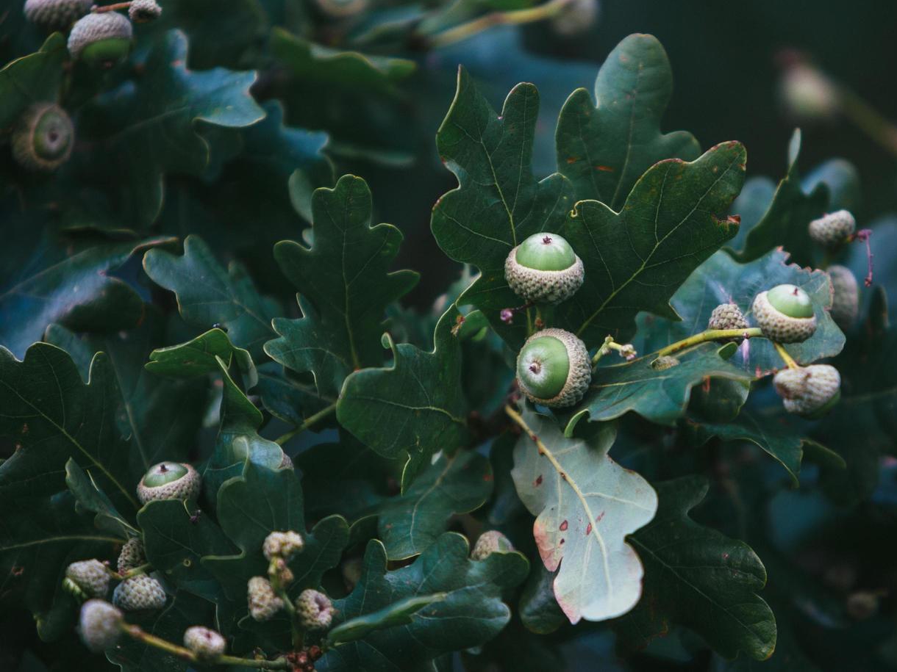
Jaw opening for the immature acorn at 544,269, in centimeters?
1.6 cm
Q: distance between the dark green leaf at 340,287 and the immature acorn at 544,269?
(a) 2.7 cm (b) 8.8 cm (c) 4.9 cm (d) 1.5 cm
c
